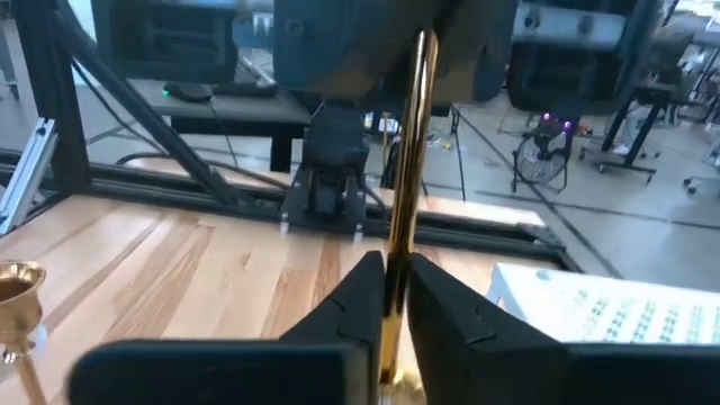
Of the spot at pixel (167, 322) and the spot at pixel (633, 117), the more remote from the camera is the spot at pixel (633, 117).
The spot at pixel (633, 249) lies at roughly 244.3 centimeters from the camera.
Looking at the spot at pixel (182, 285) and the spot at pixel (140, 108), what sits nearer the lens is the spot at pixel (182, 285).
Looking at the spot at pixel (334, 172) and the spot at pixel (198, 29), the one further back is the spot at pixel (334, 172).
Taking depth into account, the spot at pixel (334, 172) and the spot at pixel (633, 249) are 270.9 centimeters apart.
